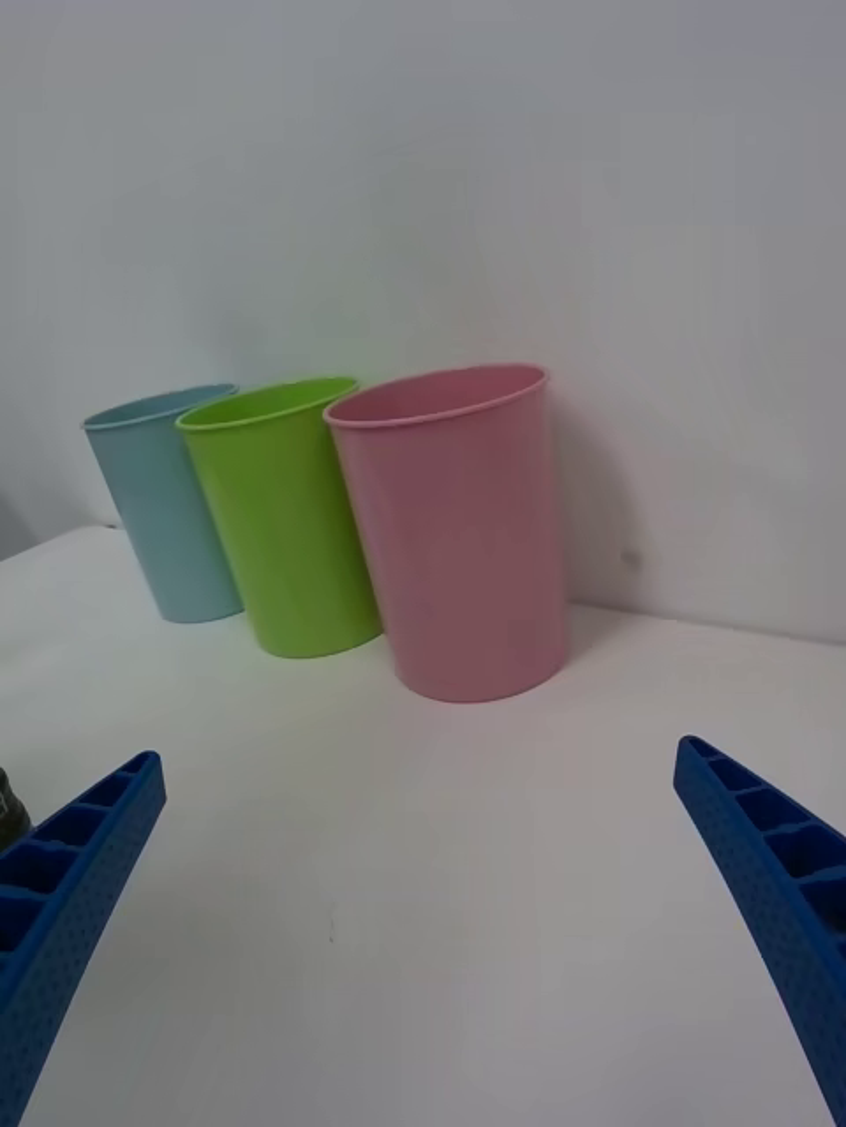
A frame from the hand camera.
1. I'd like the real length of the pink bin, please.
10.5 in
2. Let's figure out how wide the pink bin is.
5.7 in
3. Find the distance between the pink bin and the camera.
18.0 in
